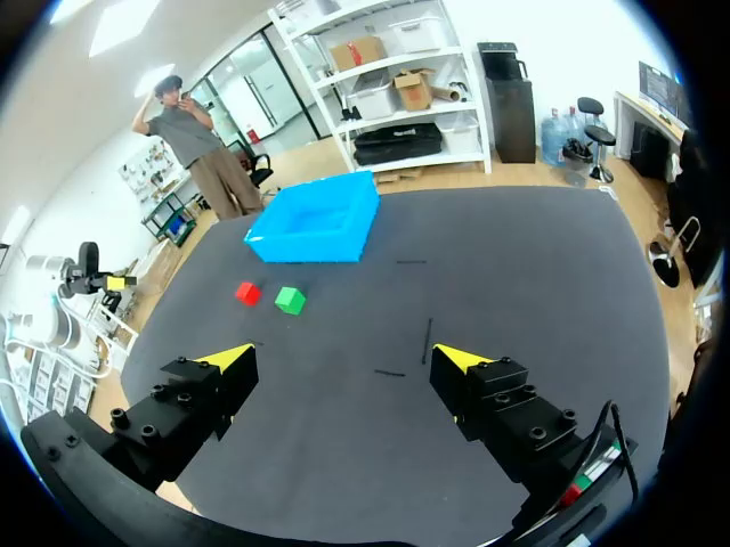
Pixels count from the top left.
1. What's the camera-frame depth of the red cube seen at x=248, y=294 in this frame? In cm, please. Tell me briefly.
40.3 cm.
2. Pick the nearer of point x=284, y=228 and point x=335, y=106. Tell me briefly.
Going with point x=284, y=228.
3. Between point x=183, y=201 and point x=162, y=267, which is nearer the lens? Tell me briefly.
I'd say point x=162, y=267.
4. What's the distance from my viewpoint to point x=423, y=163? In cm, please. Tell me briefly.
I'd estimate 165.0 cm.
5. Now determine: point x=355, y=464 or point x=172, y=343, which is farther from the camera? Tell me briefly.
Looks like point x=172, y=343.
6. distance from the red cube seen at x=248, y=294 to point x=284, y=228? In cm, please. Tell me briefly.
Roughly 18.2 cm.
